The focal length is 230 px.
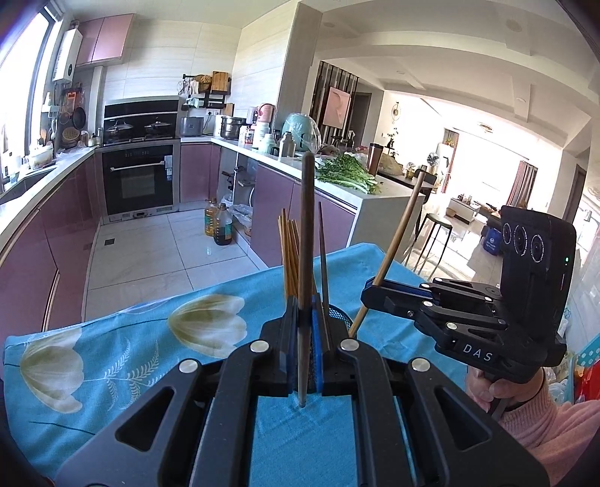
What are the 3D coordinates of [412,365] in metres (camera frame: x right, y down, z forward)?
(0.037, 0.041, 0.063)

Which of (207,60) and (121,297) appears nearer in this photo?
(121,297)

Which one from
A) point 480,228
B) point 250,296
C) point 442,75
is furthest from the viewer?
point 480,228

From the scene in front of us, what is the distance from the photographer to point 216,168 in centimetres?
212.1

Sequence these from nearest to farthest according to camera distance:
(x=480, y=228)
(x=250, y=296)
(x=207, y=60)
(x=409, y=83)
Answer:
(x=250, y=296)
(x=207, y=60)
(x=409, y=83)
(x=480, y=228)

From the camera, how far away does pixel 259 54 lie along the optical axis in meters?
1.689

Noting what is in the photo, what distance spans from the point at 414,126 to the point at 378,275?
5609 millimetres

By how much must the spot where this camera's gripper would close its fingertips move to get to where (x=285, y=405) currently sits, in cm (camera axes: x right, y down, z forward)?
(-2.0, 16.8, 10.3)

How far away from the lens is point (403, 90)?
11.514 ft

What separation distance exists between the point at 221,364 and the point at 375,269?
521mm

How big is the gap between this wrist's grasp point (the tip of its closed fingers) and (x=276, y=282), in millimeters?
304

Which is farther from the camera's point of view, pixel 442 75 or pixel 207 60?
pixel 442 75

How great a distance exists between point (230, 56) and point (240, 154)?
171.7cm

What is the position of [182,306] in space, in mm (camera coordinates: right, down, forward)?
(-189, 102, 318)

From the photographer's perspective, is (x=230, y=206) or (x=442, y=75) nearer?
(x=230, y=206)

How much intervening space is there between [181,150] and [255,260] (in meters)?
1.345

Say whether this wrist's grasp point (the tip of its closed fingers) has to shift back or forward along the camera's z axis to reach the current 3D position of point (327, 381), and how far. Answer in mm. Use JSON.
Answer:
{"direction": "back", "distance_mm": 66}

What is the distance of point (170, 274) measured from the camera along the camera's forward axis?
1401 mm

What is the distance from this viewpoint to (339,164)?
96.9 cm

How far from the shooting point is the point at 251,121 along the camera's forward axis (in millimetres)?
1794

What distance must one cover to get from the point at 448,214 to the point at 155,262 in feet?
15.661

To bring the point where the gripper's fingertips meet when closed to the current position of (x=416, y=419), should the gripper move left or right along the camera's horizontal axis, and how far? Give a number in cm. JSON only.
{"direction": "right", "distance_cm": 3.4}

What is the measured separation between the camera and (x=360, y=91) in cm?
369.2

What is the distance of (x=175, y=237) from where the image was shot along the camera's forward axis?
1794 mm

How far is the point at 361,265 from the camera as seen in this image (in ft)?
1.798

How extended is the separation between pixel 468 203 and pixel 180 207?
16.573 ft

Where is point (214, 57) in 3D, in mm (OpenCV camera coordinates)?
(-1052, -2202, 1952)
